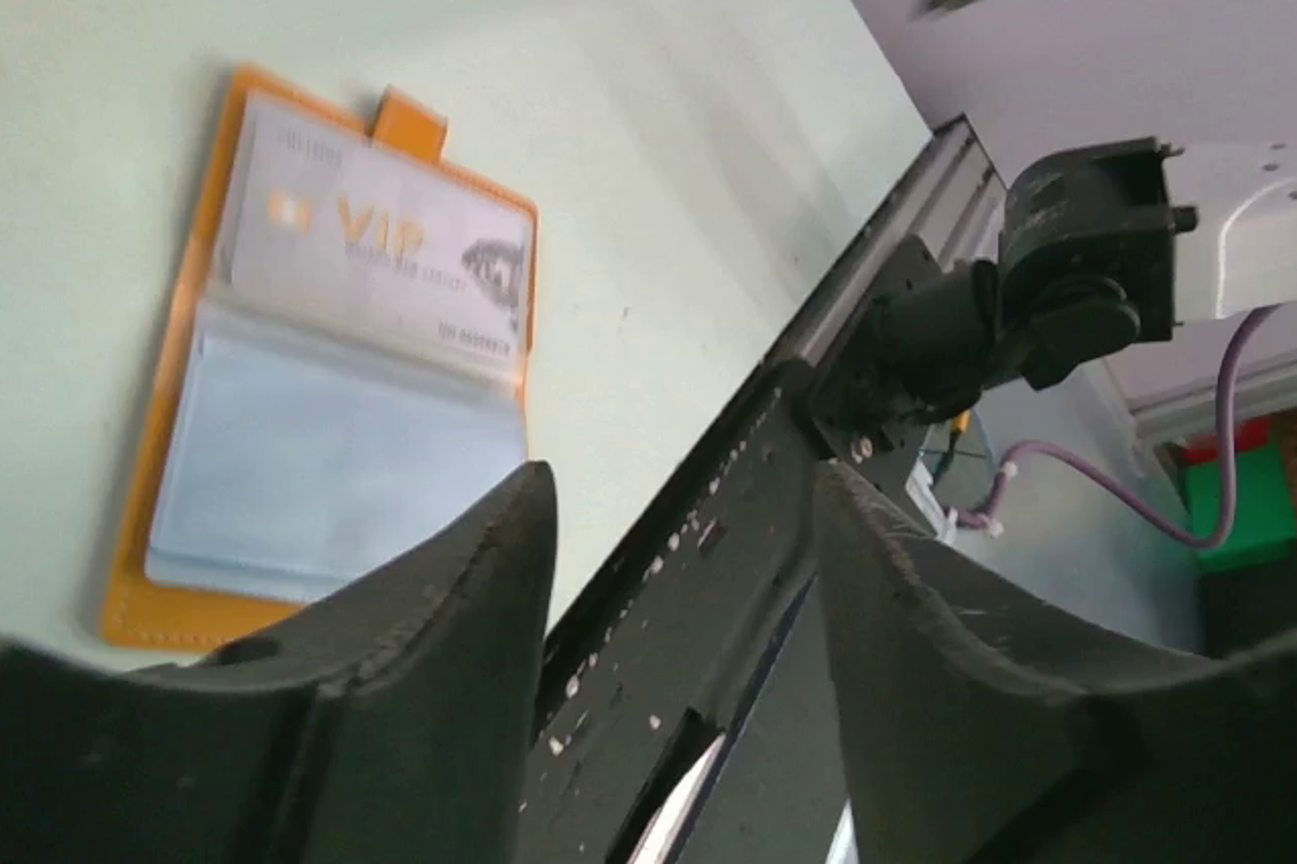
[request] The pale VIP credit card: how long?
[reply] ~89 millimeters.
